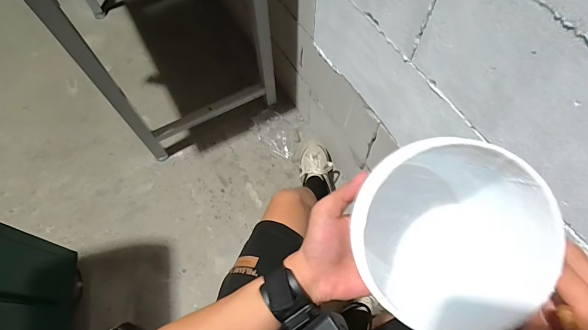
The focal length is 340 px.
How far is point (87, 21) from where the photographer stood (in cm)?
128.7

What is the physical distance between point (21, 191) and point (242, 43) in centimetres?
96.6

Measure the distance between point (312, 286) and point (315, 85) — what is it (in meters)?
0.749

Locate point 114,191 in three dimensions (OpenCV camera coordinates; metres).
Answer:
(-0.527, 0.078, 0.989)

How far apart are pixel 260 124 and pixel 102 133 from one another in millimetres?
525

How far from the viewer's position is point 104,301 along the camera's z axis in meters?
0.874

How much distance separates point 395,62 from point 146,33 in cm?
106.2

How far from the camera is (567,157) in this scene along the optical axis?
406 millimetres

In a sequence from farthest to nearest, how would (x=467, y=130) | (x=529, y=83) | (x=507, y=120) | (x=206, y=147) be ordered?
1. (x=206, y=147)
2. (x=467, y=130)
3. (x=507, y=120)
4. (x=529, y=83)

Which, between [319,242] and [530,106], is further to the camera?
[530,106]

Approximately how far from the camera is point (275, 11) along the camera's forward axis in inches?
38.40

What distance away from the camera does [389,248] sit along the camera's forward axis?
33.1 cm

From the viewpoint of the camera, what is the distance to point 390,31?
0.584m

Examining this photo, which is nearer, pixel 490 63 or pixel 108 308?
pixel 490 63

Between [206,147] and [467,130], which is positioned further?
[206,147]

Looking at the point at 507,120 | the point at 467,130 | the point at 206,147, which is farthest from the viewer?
the point at 206,147

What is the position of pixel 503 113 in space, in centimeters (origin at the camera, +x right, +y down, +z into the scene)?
(28.4, -7.0, 45.8)

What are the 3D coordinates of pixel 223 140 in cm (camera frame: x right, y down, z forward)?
(-23.3, -8.0, 111.3)

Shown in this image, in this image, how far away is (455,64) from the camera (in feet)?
1.628

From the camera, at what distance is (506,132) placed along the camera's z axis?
465mm

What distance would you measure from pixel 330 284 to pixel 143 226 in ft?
2.541

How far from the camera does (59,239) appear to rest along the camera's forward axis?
922 millimetres

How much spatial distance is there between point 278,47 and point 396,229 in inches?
34.12
